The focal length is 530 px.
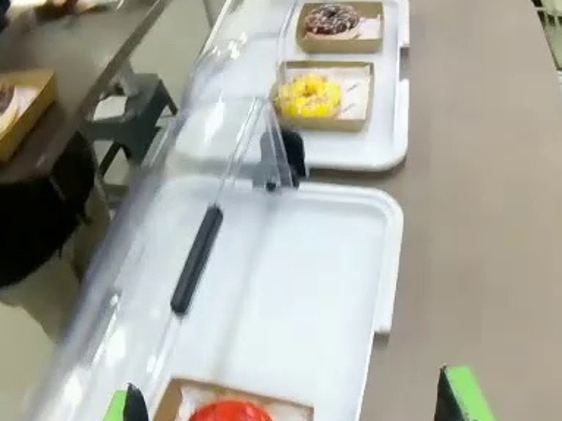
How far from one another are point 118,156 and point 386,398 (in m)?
1.564

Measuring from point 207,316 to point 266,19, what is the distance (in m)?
0.343

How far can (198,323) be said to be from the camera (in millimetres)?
552

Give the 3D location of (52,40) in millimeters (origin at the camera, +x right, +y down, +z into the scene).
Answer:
(-269, -206, 574)

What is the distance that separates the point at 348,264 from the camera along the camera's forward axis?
57.9 centimetres

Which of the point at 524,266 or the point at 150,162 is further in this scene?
the point at 524,266

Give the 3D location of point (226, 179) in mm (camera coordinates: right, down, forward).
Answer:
(-44, -25, 435)

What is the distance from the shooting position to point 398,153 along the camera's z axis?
65.1 cm

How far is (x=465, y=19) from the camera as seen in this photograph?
2.880 ft

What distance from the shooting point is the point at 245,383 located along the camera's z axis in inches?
19.79

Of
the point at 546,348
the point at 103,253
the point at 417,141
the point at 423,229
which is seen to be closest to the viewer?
the point at 103,253

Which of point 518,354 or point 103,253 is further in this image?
point 518,354

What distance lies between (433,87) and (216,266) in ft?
1.395

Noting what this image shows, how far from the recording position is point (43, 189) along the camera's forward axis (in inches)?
30.54

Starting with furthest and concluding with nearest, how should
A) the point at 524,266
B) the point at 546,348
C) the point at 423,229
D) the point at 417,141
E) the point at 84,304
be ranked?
the point at 417,141 → the point at 423,229 → the point at 524,266 → the point at 546,348 → the point at 84,304

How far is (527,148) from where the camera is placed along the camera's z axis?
669 millimetres

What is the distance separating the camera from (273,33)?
0.575 m

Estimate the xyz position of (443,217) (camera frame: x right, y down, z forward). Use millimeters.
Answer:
(193, 8, 611)

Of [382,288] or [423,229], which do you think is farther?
[423,229]

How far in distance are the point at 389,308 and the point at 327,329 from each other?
0.066m

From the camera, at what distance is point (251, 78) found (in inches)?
22.25

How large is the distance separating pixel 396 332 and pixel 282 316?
4.71 inches

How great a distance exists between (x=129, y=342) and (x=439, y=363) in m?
0.307
